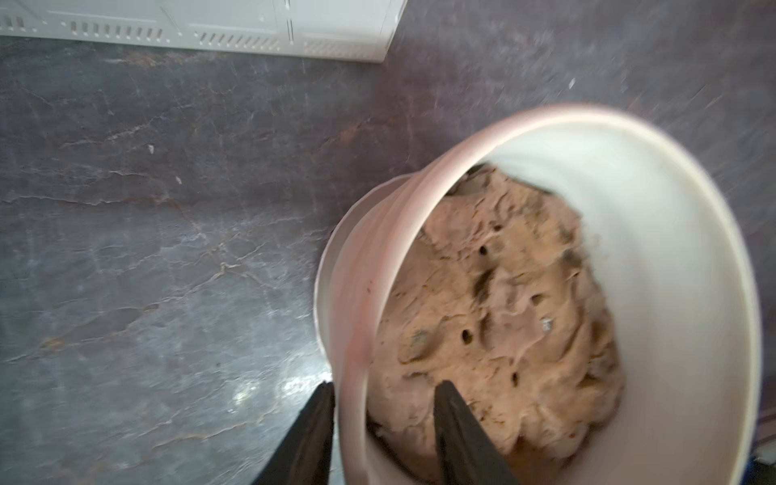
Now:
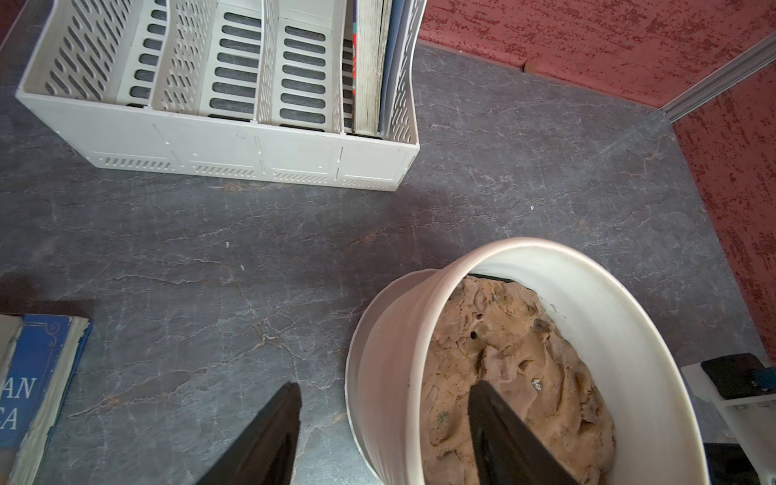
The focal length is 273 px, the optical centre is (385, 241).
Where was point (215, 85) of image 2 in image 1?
out of view
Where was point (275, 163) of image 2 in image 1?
[188, 14]
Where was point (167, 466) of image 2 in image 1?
[137, 400]
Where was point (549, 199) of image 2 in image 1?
[598, 69]
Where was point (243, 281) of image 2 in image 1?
[183, 199]
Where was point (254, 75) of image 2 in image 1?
out of view
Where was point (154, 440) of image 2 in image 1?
[116, 378]
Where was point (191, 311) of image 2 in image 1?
[123, 238]
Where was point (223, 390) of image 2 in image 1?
[183, 325]
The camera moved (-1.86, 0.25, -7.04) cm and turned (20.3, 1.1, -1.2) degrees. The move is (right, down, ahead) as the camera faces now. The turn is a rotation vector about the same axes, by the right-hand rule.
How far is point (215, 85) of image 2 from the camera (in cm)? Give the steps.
Same point in image 1: out of view, so can't triangulate
Estimated depth ≈ 33.9 cm
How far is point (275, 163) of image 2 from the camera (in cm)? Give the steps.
Same point in image 1: (188, 14)
Lens distortion: small, but non-square pixels can throw off triangulation
Estimated depth ≈ 29.5 cm
